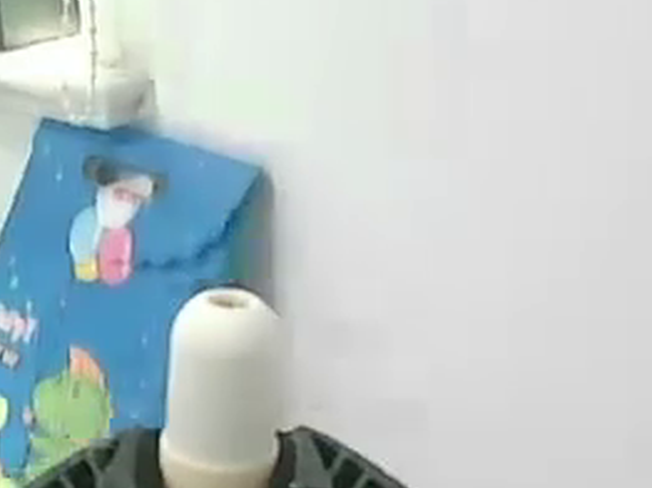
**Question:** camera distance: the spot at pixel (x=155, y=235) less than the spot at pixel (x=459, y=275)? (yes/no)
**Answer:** No

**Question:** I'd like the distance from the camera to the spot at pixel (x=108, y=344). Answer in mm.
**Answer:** 691

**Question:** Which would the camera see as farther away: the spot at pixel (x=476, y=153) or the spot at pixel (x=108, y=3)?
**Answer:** spot at pixel (x=108, y=3)

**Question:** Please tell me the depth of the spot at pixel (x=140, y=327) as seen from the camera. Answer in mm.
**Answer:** 677

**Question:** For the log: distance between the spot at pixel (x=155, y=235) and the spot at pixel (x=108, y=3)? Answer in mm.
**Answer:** 152

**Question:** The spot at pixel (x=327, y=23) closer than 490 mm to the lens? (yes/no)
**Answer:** No

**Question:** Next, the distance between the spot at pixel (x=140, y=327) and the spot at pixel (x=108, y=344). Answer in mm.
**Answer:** 29

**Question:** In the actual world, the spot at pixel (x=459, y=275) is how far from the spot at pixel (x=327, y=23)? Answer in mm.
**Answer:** 153

